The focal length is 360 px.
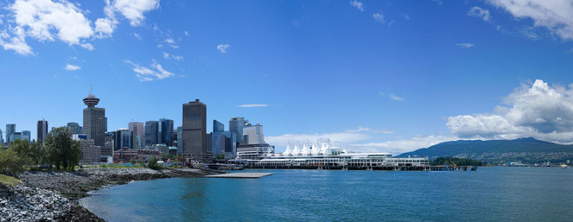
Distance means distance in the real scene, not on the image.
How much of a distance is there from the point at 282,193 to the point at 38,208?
4259cm

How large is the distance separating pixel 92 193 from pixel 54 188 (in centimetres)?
684

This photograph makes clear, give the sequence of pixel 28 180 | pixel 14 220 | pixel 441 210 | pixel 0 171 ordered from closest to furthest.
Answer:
pixel 14 220, pixel 0 171, pixel 441 210, pixel 28 180

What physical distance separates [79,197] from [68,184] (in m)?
15.1

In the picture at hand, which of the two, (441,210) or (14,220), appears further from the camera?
(441,210)

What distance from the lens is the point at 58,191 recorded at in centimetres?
5167

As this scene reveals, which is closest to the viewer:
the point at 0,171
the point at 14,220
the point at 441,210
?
the point at 14,220

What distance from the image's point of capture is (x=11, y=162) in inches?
1508

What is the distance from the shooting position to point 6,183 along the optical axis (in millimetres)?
35947

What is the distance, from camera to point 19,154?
70.1m

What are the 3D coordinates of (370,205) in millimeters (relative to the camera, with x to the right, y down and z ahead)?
(11889, 13359, 51470)

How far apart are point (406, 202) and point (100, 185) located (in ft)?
195

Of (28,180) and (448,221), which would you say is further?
(28,180)

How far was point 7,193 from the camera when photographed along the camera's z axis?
32.9 meters

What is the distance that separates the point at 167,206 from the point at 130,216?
29.5ft

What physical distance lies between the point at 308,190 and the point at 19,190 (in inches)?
2016

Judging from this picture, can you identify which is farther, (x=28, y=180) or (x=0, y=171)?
(x=28, y=180)

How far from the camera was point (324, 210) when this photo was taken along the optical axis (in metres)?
46.4

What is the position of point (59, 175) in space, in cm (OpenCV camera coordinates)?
(-4533, 1296, 7221)

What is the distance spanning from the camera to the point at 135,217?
39261mm

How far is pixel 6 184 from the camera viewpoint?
116 ft

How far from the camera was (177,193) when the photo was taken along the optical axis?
64.2 meters

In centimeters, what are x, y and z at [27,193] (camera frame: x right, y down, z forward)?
(-2610, 828, 3642)
